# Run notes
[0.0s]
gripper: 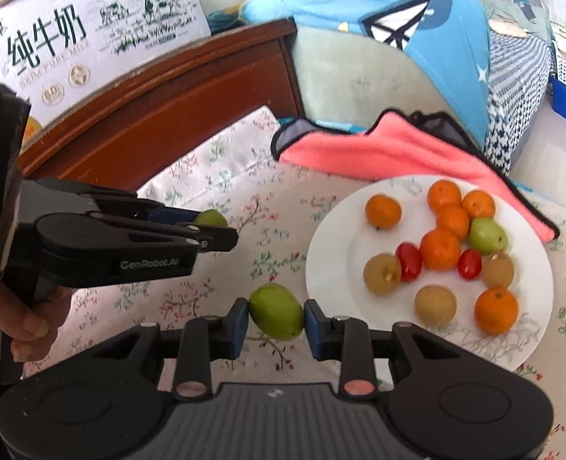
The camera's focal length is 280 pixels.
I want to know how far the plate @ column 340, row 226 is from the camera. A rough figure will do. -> Looks like 0.24 m.
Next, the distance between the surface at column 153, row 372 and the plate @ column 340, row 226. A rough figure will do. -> Just about 0.20 m.
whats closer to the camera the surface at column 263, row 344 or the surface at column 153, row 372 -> Going with the surface at column 153, row 372.
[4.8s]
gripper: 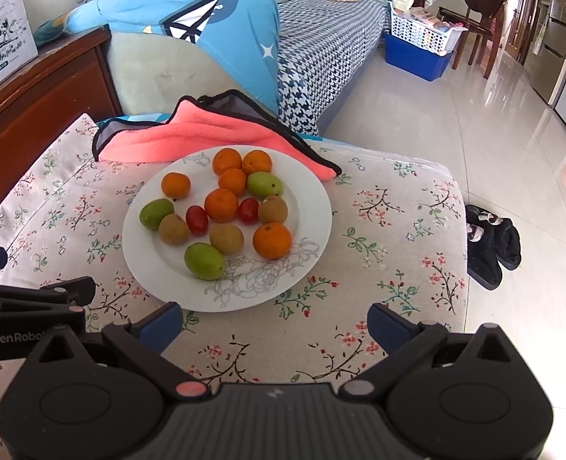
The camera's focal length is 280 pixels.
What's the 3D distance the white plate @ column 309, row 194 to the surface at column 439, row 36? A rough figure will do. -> About 1.50 m.
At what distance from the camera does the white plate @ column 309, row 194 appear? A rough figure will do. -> Close to 0.28 m.
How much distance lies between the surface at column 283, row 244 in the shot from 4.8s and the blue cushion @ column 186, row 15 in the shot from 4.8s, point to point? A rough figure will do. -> Somewhere around 0.33 m.
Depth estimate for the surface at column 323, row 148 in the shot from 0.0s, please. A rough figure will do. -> I'd estimate 0.31 m.
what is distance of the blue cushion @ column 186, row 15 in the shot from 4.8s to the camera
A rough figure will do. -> Its depth is about 0.28 m.
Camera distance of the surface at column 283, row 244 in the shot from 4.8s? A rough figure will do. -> Close to 0.23 m.
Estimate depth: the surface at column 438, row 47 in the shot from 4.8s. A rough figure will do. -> Estimated at 1.13 m.
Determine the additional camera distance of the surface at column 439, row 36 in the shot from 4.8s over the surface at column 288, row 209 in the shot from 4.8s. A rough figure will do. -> My estimate is 0.79 m.
